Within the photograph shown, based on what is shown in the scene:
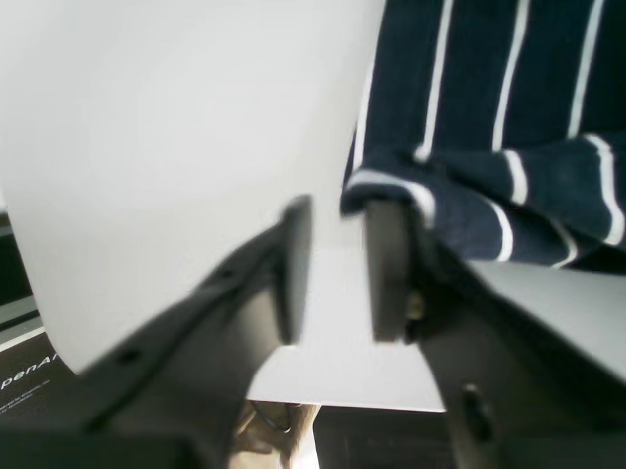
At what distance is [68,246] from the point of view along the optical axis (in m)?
0.245

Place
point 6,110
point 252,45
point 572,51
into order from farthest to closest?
point 6,110 > point 252,45 > point 572,51

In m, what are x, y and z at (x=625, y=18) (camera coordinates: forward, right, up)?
(0.116, 0.113, 0.078)

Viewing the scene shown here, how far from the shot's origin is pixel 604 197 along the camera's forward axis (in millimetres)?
124

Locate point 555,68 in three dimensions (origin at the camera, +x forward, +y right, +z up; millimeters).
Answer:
(128, 94, 64)

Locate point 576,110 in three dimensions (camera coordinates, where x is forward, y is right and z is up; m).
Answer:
(0.128, 0.103, 0.049)

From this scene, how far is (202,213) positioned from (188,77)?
0.071 meters

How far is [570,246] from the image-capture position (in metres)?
0.132

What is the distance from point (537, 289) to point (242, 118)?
161 mm

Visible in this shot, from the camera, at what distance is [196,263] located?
0.212 m

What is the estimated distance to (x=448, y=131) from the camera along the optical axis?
138mm

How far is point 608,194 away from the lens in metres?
0.124

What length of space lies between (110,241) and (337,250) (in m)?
0.148

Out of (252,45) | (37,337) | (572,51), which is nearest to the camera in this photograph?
(572,51)

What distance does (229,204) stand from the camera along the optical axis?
19.6 cm

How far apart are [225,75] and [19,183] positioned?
0.169 meters

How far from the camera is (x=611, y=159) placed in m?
0.124

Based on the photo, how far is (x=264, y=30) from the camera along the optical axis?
0.550 ft

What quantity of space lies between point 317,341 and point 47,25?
0.779 ft

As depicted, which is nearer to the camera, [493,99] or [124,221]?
[493,99]

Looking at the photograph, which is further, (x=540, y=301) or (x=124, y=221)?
(x=124, y=221)

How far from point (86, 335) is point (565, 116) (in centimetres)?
30.5

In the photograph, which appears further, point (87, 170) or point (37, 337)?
point (37, 337)
